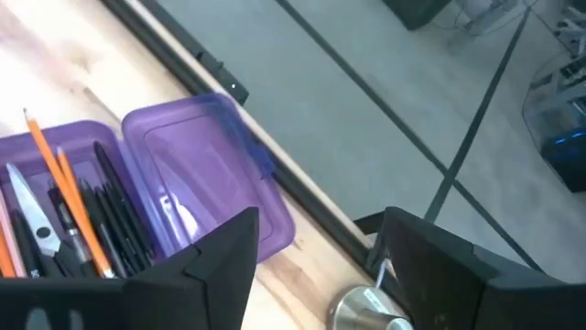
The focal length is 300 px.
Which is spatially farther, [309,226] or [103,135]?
[309,226]

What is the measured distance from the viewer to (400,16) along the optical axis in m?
2.362

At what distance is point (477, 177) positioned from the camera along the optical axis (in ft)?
6.630

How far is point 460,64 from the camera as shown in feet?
8.215

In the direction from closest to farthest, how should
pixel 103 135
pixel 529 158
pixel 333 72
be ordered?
pixel 103 135 < pixel 333 72 < pixel 529 158

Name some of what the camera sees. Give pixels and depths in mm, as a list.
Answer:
- round silver disc (368, 311): 374 mm

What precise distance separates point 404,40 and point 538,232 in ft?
5.535

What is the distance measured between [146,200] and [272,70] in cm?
141.6

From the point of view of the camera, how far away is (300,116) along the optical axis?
5.182 feet

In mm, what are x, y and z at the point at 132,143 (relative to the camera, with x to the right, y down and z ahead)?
(-182, -26, 332)

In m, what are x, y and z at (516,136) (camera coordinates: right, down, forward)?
(1.844, -0.252, 2.459)

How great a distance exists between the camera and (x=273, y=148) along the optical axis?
425 millimetres

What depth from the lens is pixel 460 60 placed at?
8.300 feet

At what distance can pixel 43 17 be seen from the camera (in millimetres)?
365

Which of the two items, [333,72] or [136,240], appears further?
[333,72]

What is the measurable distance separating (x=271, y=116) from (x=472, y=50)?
2.253m

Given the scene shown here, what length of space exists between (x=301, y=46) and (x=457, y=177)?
51.00 inches

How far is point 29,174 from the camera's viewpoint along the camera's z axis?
29.9 cm
